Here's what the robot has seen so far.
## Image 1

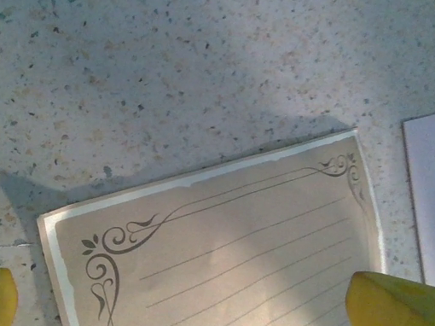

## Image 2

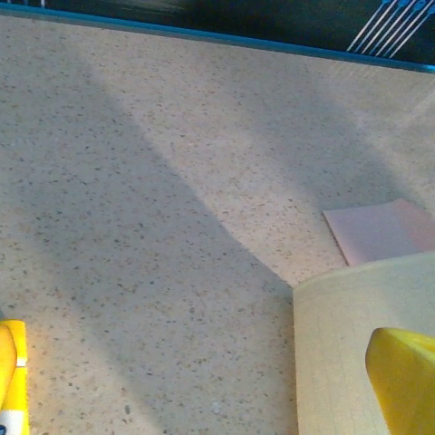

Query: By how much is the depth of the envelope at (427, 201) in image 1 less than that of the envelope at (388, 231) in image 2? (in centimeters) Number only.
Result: 17.0
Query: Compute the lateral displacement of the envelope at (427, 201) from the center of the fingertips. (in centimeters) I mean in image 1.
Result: right: 17.7
